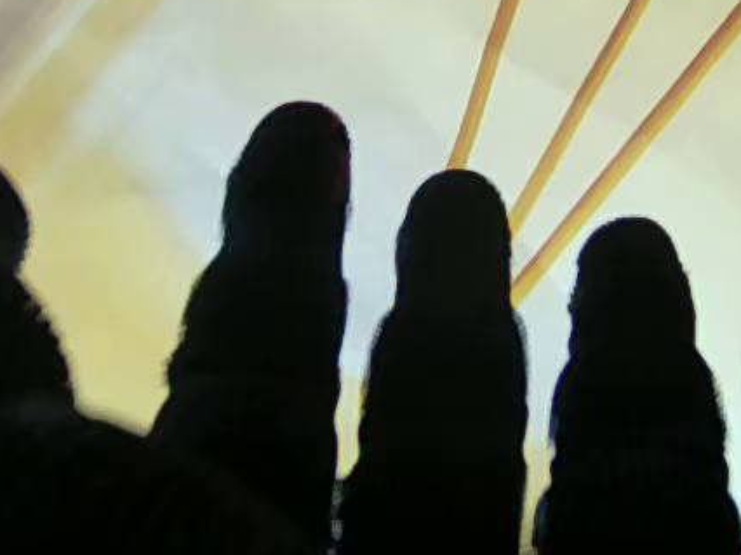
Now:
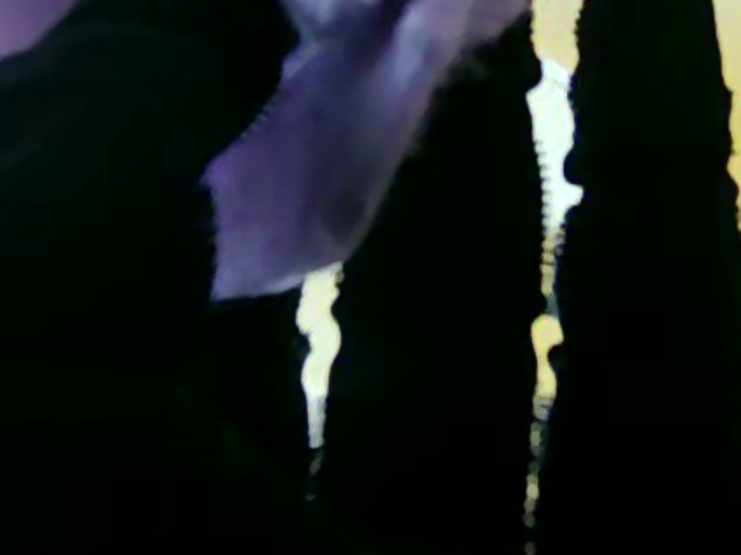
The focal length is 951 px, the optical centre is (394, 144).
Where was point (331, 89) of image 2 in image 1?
out of view
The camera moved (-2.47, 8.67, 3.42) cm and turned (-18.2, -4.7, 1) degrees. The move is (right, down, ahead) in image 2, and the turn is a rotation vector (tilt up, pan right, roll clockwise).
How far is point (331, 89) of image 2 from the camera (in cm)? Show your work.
Same point in image 1: out of view, so can't triangulate
Estimated depth ≈ 10.9 cm
